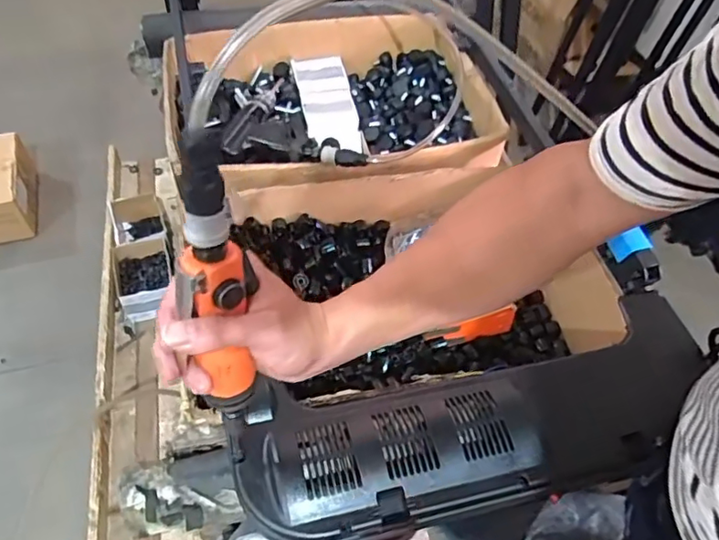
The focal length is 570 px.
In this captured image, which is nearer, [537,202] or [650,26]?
[537,202]

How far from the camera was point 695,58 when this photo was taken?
34.3 cm

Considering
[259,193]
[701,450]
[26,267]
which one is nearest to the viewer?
[701,450]

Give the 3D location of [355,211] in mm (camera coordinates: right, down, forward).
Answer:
(-6, -84, 825)

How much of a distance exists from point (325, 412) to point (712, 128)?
0.365m

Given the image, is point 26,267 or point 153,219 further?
point 26,267

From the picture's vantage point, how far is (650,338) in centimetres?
61.0

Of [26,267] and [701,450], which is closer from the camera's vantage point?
[701,450]

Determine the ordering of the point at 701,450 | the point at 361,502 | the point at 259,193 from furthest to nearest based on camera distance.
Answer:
the point at 259,193 > the point at 361,502 > the point at 701,450

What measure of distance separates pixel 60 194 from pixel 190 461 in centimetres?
175.7

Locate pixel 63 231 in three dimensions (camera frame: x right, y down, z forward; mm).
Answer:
(-999, -129, 1886)

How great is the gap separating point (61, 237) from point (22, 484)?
2.954 ft

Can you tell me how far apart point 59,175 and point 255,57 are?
1325 mm

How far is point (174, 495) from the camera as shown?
1.662 ft

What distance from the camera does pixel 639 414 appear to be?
22.05 inches

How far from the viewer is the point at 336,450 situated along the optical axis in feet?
1.757

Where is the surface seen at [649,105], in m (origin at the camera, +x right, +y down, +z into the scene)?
(0.182, -0.103, 0.367)

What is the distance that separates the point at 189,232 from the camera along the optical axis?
0.315 metres

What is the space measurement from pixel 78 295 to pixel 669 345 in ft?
6.034

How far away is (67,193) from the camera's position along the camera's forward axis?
198.2 centimetres

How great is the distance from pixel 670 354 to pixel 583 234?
0.818ft

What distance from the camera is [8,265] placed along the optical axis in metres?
1.757

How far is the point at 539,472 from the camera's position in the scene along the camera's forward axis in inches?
19.70
